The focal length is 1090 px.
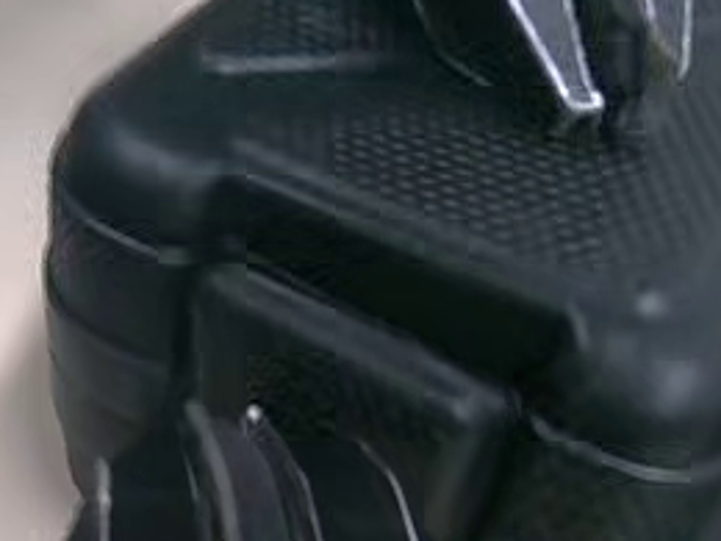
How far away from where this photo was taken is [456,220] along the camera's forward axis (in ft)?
0.30

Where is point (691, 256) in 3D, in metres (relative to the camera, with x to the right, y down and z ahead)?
(0.025, -0.001, 0.093)

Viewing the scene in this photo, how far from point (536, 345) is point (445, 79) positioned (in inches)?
1.12

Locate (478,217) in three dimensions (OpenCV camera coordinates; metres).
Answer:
(0.009, -0.004, 0.093)

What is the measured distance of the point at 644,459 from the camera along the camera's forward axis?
8.8 cm

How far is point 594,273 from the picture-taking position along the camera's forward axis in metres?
0.09

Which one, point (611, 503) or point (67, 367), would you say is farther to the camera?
point (67, 367)

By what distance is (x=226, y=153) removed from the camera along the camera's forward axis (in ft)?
0.31

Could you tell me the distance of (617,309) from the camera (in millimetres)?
88

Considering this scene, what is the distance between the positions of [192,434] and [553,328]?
0.03 meters

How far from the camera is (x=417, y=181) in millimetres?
95

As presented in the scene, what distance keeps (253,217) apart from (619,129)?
0.104 feet

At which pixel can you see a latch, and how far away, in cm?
(350, 384), 9.3 cm

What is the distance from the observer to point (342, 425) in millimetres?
95

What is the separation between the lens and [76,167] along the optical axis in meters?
0.10
